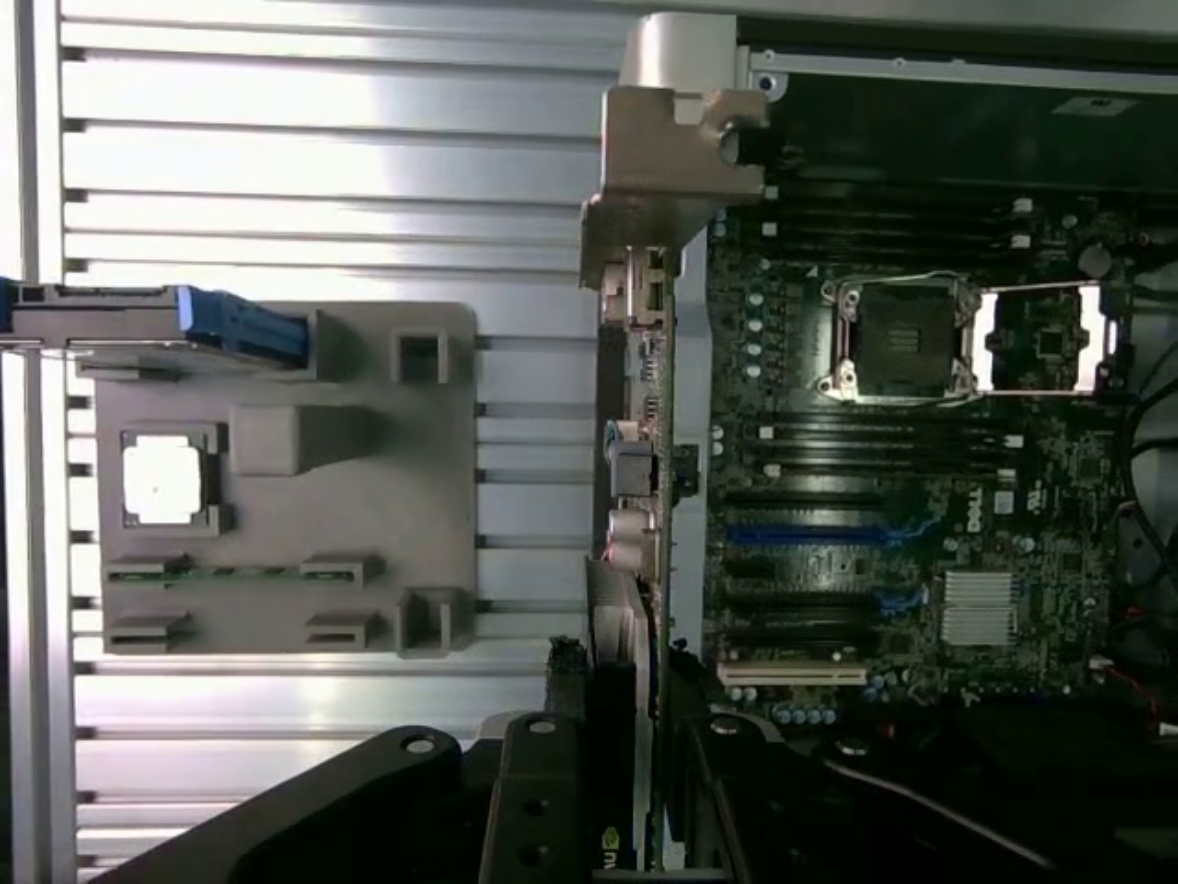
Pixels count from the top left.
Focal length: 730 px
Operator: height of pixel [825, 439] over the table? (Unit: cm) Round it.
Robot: 2cm
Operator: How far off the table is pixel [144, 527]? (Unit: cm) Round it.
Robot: 2cm
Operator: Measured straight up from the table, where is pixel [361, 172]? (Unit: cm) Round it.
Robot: 0cm
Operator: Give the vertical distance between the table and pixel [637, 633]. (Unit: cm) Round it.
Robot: 30cm
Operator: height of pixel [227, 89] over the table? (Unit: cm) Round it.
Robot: 0cm
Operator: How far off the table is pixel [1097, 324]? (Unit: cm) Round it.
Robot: 6cm
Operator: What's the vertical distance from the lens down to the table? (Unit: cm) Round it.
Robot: 44cm
